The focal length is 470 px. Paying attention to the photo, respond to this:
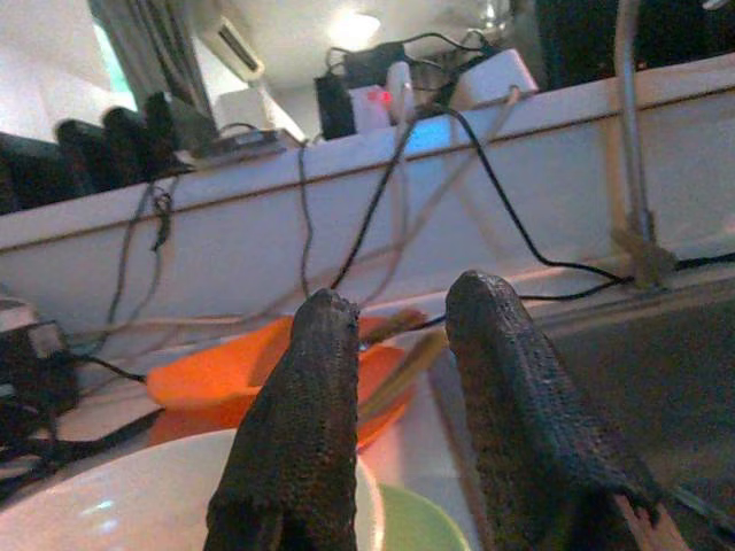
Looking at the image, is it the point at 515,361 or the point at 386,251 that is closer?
the point at 515,361

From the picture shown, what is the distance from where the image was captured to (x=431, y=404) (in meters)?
0.36

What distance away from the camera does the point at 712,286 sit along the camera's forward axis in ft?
1.58

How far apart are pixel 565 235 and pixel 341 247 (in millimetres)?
261

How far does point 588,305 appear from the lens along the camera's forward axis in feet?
1.67

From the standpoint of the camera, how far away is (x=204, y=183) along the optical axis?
0.52 m

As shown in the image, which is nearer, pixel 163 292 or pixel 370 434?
pixel 370 434

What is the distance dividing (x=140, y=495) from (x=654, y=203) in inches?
22.77

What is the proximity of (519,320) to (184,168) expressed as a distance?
532mm

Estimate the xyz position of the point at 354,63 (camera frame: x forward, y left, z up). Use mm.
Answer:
(560, 21, 258)

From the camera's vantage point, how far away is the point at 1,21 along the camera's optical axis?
2.791 feet

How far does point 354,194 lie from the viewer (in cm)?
52.6

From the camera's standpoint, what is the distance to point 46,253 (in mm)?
557

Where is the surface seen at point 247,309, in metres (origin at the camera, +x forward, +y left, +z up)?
(0.552, 0.147, -0.038)

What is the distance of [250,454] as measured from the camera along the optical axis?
6.2 centimetres

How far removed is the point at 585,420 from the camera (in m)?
0.06

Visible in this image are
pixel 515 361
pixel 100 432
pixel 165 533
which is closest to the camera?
pixel 515 361

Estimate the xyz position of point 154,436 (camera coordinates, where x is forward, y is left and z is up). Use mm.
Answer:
(361, 169, -124)

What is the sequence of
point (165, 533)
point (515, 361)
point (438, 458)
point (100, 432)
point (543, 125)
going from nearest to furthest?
1. point (515, 361)
2. point (165, 533)
3. point (438, 458)
4. point (100, 432)
5. point (543, 125)

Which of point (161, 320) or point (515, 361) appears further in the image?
point (161, 320)

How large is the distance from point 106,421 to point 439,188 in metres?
0.42

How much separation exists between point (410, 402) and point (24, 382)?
40.3cm

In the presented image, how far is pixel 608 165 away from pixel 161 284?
53.8cm
